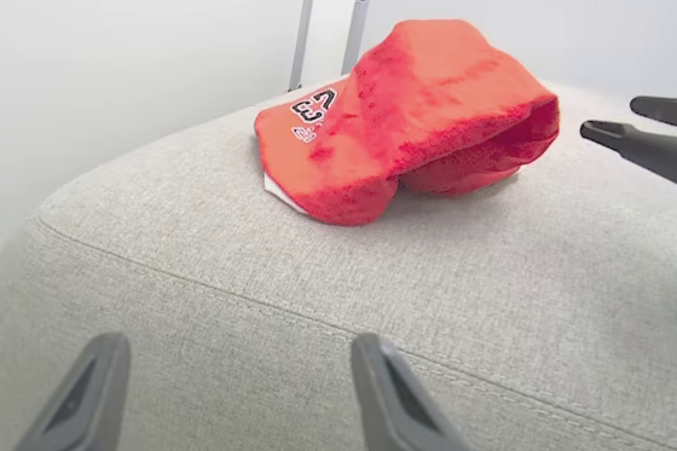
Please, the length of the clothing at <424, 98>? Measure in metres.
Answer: 0.166 m
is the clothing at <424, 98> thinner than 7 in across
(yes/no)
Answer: yes
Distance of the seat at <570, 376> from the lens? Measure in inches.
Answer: 10.4 in
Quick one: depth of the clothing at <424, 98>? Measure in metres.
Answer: 0.315 m
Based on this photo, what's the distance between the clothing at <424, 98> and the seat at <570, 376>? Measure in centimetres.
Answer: 16.1 cm
